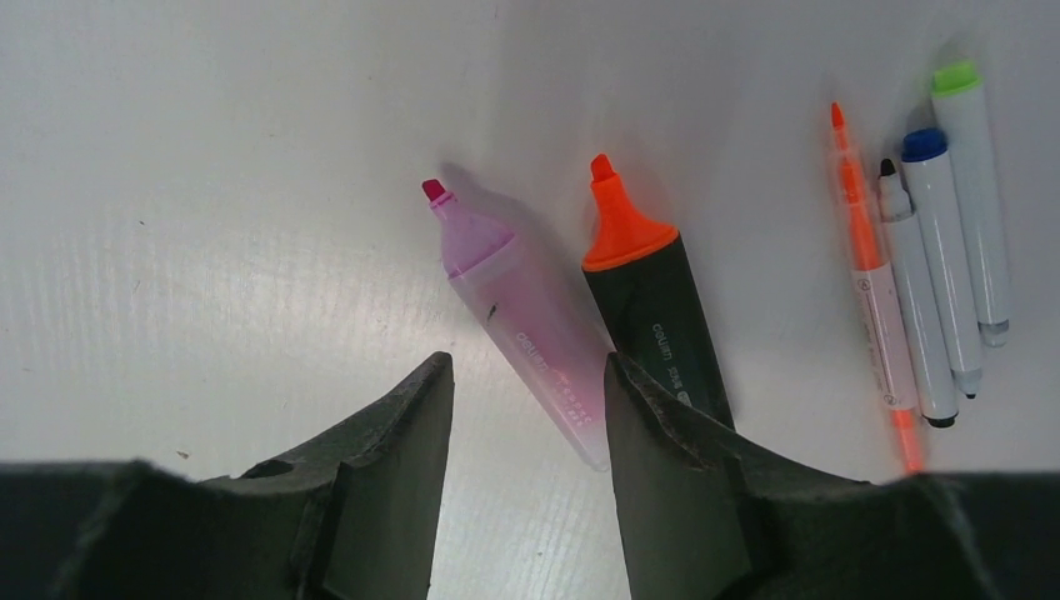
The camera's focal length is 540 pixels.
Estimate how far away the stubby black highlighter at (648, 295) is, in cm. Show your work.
Physical size: about 2.6 cm
Endpoints: (601, 310), (694, 282)
Size in the image = sqrt((694 - 601)^2 + (310 - 282)^2) = 97 px
Depth = focal length * physical size / size in the image = 540 * 2.6 / 97 = 14.5 cm
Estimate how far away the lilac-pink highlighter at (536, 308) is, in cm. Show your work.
Physical size: about 2.4 cm
Endpoints: (494, 341), (562, 290)
Size in the image = sqrt((562 - 494)^2 + (341 - 290)^2) = 85 px
Depth = focal length * physical size / size in the image = 540 * 2.4 / 85 = 15.2 cm
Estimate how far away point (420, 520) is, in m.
0.104
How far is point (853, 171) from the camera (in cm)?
13.8
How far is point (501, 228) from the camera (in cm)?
14.8
